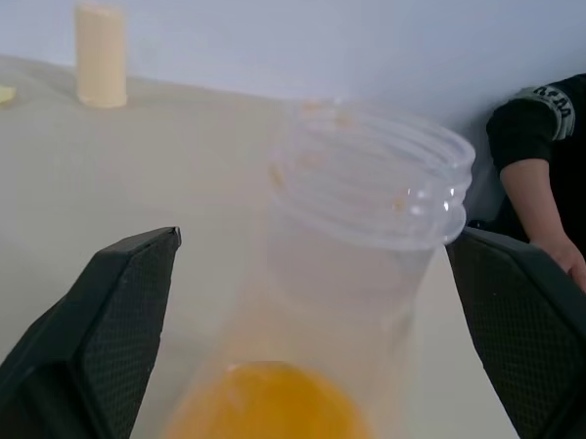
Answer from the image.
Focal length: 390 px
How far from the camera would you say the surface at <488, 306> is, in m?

0.080 meters

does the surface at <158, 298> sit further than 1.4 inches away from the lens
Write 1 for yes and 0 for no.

1

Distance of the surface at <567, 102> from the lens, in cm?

74.5 centimeters

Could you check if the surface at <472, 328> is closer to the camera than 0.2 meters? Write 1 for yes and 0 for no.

1

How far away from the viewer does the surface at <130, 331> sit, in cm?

7.0 centimeters

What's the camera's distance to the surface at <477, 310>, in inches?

3.3 inches

